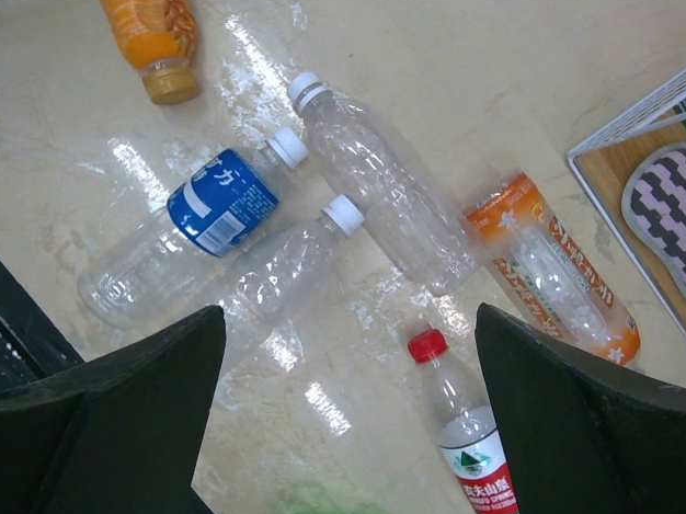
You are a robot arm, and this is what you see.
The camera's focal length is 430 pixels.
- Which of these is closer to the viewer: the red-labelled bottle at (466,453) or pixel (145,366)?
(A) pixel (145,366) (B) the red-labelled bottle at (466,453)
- (A) pixel (145,366)
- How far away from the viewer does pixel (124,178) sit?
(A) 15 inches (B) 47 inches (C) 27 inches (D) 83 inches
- (A) 15 inches
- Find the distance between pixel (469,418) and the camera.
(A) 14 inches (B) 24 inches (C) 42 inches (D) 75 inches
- (A) 14 inches
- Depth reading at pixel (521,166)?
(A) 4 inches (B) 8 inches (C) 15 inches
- (C) 15 inches
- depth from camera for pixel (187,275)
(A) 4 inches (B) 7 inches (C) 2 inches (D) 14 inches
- (D) 14 inches
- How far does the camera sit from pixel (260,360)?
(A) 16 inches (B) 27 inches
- (A) 16 inches
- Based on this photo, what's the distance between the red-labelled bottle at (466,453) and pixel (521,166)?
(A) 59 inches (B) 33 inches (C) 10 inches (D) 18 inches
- (C) 10 inches
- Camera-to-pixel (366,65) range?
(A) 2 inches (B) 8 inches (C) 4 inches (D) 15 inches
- (D) 15 inches
